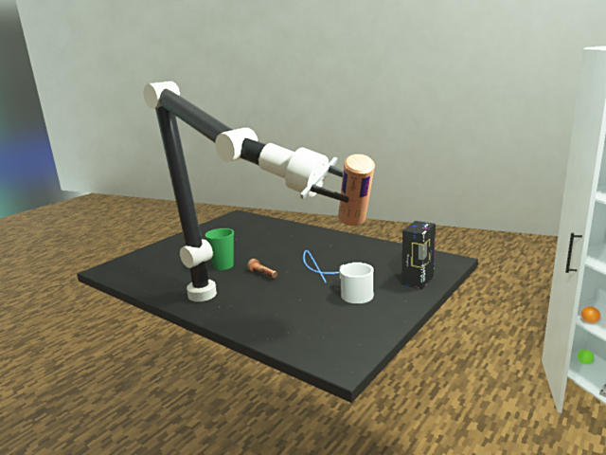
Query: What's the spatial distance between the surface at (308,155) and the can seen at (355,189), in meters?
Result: 0.11 metres
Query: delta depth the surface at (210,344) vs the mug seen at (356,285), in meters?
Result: 1.24 metres
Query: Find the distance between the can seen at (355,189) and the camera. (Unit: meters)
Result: 0.85 metres
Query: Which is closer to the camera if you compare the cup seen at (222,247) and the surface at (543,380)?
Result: the cup seen at (222,247)
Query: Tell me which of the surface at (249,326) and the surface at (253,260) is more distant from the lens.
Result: the surface at (253,260)
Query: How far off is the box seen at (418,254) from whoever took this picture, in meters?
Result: 1.27 metres
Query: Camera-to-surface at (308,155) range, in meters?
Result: 0.89 metres
